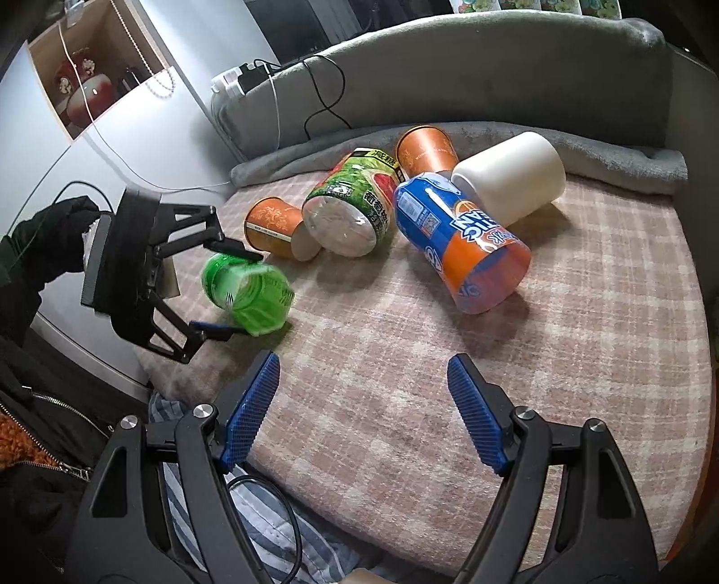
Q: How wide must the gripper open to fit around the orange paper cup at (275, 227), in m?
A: 0.057
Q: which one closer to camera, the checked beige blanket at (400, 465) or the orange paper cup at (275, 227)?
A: checked beige blanket
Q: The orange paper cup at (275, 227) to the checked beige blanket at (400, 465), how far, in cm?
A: 24.9
